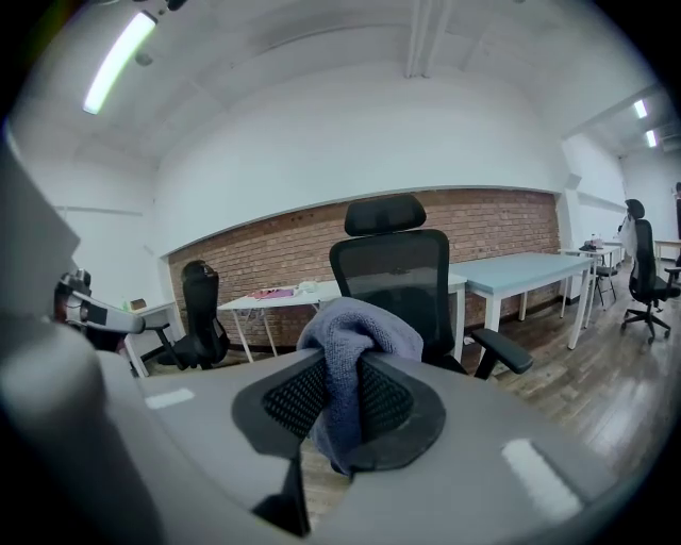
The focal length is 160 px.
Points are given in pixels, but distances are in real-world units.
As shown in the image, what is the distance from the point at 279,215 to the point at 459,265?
5.452ft

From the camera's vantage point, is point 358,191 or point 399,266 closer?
point 399,266

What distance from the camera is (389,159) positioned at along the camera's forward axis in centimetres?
113.9

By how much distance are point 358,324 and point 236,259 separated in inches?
75.04

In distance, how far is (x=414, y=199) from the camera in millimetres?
632

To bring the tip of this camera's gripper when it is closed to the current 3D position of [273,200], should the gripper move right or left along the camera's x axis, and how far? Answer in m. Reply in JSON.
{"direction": "left", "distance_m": 0.613}

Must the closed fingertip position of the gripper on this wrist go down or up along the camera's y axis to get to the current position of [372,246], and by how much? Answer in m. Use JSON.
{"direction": "up", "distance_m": 0.167}

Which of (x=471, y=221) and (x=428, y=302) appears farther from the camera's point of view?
(x=471, y=221)

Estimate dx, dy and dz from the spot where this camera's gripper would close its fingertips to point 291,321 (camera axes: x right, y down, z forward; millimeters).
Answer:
(-530, 454, 1470)

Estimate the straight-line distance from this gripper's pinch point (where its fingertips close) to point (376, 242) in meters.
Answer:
0.629

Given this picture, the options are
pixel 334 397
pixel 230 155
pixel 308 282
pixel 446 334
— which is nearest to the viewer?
pixel 334 397

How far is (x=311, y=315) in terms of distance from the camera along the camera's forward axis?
5.042ft

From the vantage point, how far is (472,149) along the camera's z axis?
1.009 metres

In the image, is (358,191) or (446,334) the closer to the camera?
(446,334)

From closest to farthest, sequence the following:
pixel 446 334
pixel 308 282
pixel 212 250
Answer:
pixel 446 334, pixel 308 282, pixel 212 250

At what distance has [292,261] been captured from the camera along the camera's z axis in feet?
4.902

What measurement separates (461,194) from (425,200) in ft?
1.255

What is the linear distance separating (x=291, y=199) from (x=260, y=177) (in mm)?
422

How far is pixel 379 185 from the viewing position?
1186 millimetres

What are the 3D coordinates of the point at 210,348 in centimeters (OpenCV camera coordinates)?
(-100.6, 57.4, 94.8)

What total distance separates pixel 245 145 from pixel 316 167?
894 millimetres

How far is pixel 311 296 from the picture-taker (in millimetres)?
951

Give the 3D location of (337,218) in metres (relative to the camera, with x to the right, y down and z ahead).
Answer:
(-0.049, -0.479, 1.390)

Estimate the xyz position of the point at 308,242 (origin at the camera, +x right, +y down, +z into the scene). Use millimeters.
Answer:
(-325, -281, 1451)

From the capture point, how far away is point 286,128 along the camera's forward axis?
1.190 m

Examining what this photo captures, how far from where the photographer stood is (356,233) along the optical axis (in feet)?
2.291

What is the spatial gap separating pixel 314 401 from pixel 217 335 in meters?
1.453
